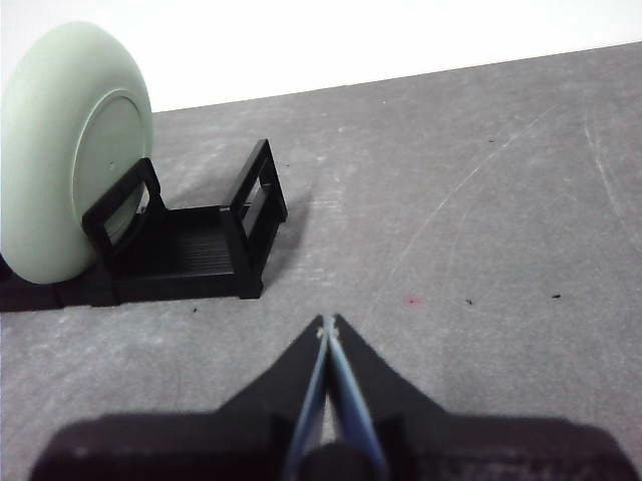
The camera is separated from the spot at pixel x=463, y=152 by 470 millimeters.
The scene depth at the spot at pixel x=573, y=407 is 225 millimeters.
The camera is separated from the spot at pixel x=496, y=385 by 242 millimeters.
